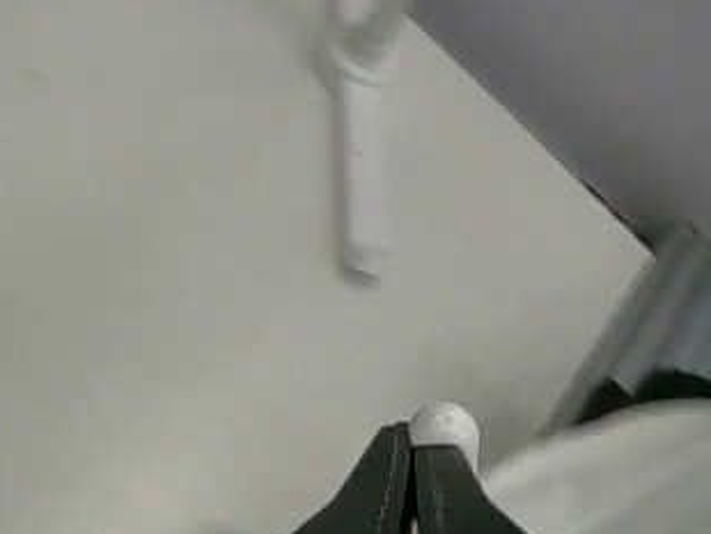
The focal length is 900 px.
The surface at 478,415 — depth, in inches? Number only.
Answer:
24.5
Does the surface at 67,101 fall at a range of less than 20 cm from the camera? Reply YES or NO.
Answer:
NO
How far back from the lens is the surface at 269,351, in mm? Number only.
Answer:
580
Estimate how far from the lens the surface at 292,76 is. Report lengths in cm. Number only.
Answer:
69.3
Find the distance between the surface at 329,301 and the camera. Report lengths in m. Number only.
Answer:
0.617
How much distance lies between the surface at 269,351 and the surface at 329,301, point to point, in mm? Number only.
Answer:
61
